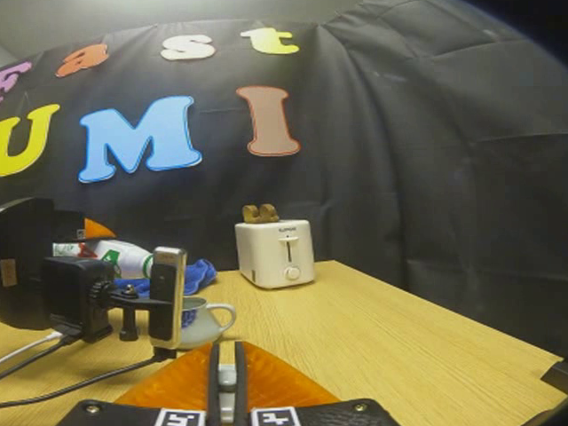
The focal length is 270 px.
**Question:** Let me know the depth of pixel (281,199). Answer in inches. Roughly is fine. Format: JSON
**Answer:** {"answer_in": 31}

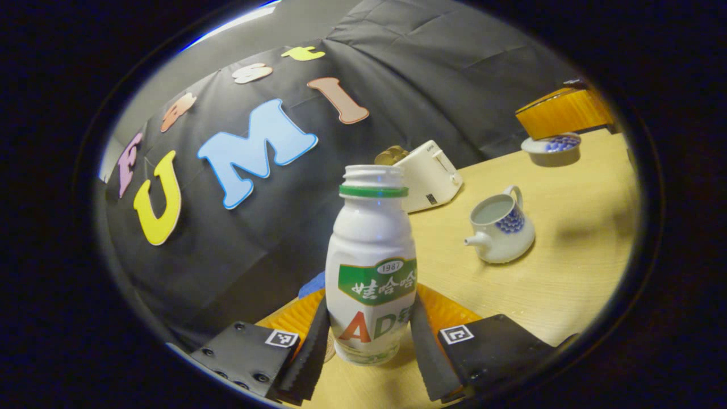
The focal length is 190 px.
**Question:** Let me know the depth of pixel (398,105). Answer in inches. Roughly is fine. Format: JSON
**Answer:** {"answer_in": 28}

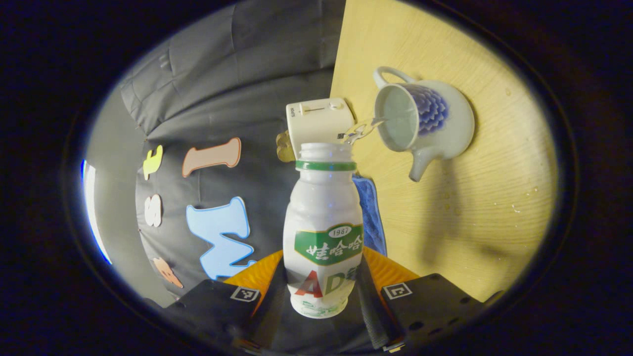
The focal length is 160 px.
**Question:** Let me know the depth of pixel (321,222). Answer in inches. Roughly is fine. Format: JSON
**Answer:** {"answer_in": 3}

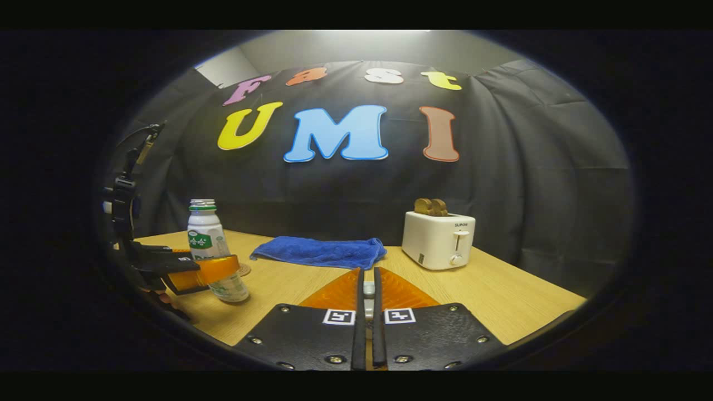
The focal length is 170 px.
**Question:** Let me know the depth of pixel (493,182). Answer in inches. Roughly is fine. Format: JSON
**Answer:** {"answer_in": 19}

